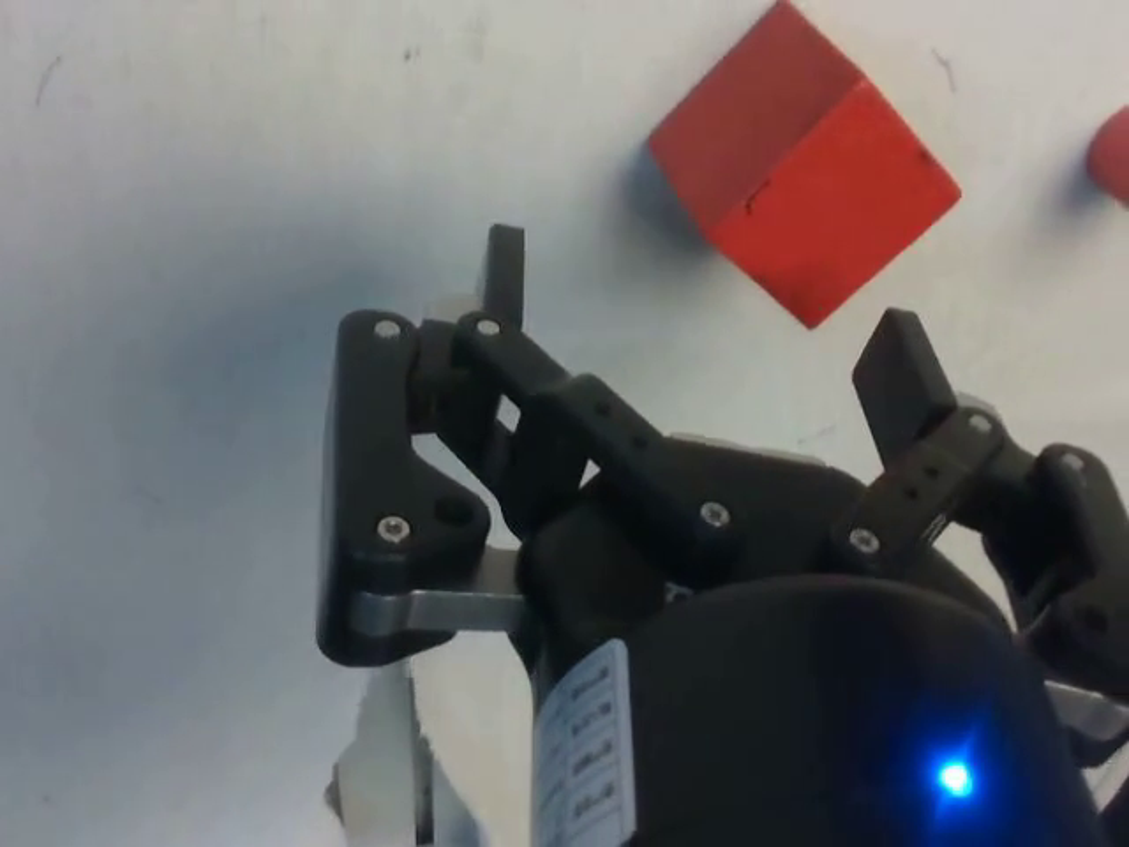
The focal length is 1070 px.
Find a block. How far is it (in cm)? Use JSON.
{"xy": [789, 159], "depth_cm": 24.9}
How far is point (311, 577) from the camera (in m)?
0.37
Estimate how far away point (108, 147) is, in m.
0.26
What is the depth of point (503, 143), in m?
0.28
